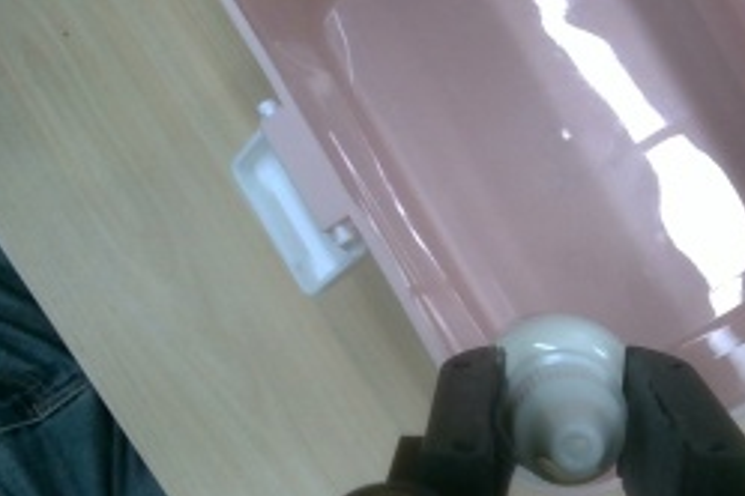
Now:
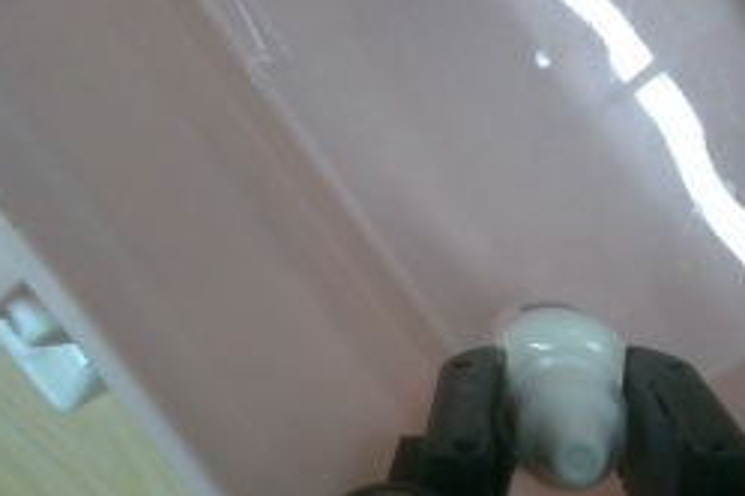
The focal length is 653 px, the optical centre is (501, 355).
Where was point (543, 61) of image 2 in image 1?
[566, 135]
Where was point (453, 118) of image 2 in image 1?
[506, 165]
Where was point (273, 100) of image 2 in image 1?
[389, 143]
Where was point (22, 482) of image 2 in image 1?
[174, 391]
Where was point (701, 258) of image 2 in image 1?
[661, 270]
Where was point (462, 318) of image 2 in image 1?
[499, 297]
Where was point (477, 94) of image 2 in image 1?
[523, 152]
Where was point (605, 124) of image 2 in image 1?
[605, 178]
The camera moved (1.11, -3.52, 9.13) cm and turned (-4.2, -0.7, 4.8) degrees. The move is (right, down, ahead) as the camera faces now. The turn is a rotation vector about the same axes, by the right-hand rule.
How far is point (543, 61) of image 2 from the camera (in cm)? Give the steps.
Match in image 1: (566, 135)
Lens distortion: small
With the camera's turn undone = (566, 135) rotated by (4.2, 0.7, -4.8) degrees = (555, 75)
Parallax in y = 75 − 61 = 14 px
Pixels from centre = 75 − 355 = -280 px
Depth = (focal length × move down − pixels from centre × move ahead) ÷ parallax = (653 × (-3.52) − (-280) × 9.13) ÷ 14 = (-2298.56 − (-2556.4)) ÷ 14 = 257.84 ÷ 14 = 18.4 cm
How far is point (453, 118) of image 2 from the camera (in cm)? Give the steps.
Match in image 1: (506, 165)
Lens distortion: small
With the camera's turn undone = (506, 165) rotated by (4.2, 0.7, -4.8) degrees = (496, 112)
Parallax in x = 496 − 453 = 43 px
Pixels from centre = 496 − 501 = -5 px
Depth = (focal length × move right − pixels from centre × move ahead) ÷ parallax = (653 × 1.11 − (-5) × 9.13) ÷ 43 = (724.83 − (-45.65)) ÷ 43 = 770.48 ÷ 43 = 17.9 cm
